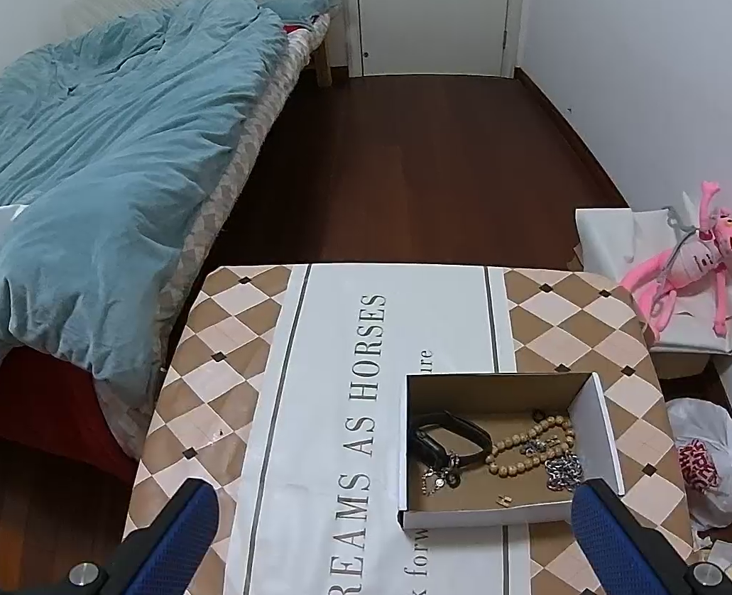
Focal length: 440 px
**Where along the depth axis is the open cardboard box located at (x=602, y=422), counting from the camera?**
Approx. 321 mm.

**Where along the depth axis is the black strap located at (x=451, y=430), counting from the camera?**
Approx. 399 mm.

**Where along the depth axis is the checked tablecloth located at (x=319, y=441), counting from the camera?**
Approx. 403 mm.

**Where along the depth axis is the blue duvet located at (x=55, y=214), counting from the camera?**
Approx. 443 mm.

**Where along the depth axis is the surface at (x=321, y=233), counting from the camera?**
Approx. 1323 mm.

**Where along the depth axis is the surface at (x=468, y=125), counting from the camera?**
Approx. 1802 mm.

